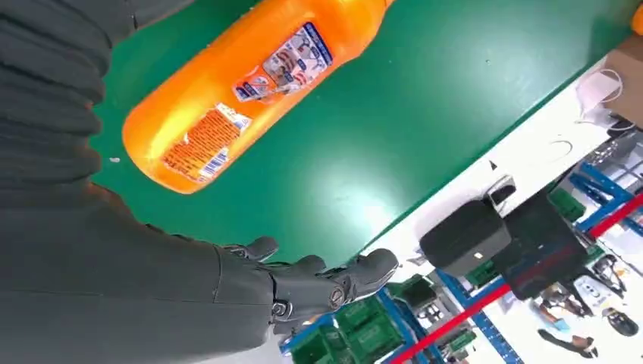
Prompt: camera-to-point <576, 284> minus camera-to-point <346, 75> in cm?
Response: 286.5 cm

Prompt: Point <475, 221> is how far from point <346, 75> in cm?
Response: 66.1 cm

Prompt: what is distance of point <352, 89> to the camera
[cm]
Response: 38.0 cm

